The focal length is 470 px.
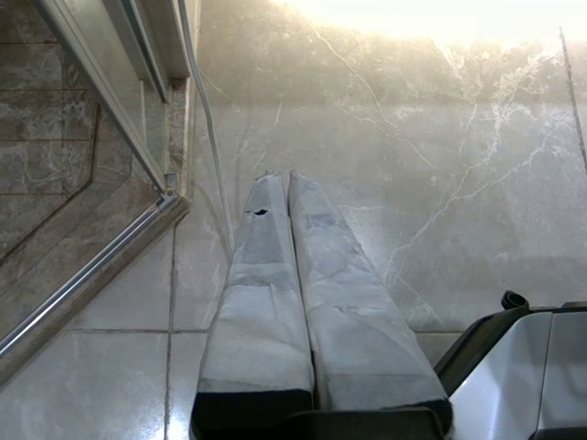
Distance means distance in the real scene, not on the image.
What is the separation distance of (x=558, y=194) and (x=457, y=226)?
5.85 inches

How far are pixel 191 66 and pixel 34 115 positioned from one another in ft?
0.77

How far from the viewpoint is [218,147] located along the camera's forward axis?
652 millimetres

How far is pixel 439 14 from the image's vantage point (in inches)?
28.87

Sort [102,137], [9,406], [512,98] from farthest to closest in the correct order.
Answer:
[512,98] → [102,137] → [9,406]

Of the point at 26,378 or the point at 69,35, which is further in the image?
the point at 26,378

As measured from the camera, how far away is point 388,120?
0.69m

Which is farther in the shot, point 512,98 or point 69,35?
point 512,98

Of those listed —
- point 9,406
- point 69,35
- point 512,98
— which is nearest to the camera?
point 69,35

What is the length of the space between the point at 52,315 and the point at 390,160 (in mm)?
485

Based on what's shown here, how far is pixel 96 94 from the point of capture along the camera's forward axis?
0.31 meters

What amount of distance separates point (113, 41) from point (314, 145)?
33.4 cm

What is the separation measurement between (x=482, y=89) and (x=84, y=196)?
0.58 meters

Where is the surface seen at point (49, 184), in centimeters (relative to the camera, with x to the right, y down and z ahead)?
(-32.9, -4.8, 59.9)

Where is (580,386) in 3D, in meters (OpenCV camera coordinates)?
(0.213, 0.125, 0.379)

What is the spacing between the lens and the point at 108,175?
60.3cm

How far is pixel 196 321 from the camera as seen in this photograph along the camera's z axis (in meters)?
0.59

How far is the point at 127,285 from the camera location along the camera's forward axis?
0.59 meters

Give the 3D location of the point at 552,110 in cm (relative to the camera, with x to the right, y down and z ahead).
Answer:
(36.6, -15.7, 71.0)

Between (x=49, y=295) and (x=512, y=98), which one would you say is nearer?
(x=49, y=295)

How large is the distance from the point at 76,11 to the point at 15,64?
17.83 inches

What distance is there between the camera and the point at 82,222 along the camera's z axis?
0.58 metres

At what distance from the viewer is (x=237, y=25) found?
2.303 feet
